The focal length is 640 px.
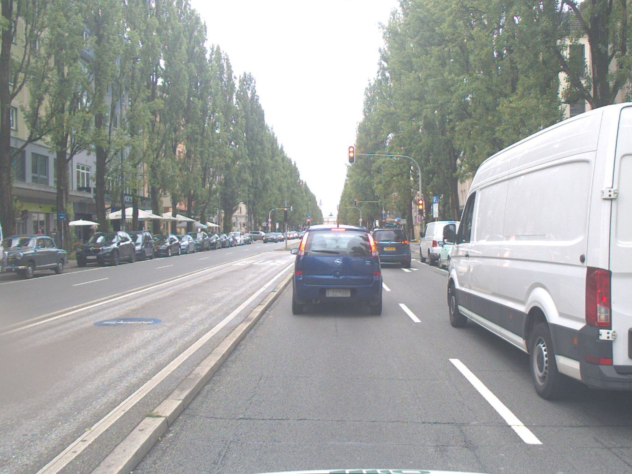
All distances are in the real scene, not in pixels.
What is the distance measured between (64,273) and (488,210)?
70.5ft

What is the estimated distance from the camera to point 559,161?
587 centimetres

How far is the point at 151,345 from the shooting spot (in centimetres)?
800

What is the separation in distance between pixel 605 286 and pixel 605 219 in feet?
1.58

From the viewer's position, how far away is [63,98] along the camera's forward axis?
1324 inches

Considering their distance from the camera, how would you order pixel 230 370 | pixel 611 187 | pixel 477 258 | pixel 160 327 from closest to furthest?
pixel 611 187 < pixel 230 370 < pixel 477 258 < pixel 160 327

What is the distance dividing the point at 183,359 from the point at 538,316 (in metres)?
3.78

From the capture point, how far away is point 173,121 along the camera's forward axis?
201 ft

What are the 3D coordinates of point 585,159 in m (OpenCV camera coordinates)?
(2.26, -0.62, 5.26)

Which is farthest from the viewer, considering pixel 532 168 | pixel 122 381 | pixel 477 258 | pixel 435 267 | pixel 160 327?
pixel 435 267

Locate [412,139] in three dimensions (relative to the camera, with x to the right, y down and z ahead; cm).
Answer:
(880, -845, 5774)

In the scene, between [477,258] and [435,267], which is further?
[435,267]

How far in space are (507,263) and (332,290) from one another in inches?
182

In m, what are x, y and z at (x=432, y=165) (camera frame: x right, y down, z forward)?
(9.29, -5.42, 50.52)

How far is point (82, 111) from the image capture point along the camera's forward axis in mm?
40299

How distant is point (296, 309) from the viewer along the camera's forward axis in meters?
11.8

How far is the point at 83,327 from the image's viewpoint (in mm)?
9483

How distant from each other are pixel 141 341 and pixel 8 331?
7.52 ft

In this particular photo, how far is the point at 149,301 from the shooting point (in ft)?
42.3

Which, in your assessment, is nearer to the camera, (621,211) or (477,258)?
(621,211)

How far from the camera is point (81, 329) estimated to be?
922cm

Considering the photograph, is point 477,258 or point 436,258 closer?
point 477,258

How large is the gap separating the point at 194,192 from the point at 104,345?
68319mm
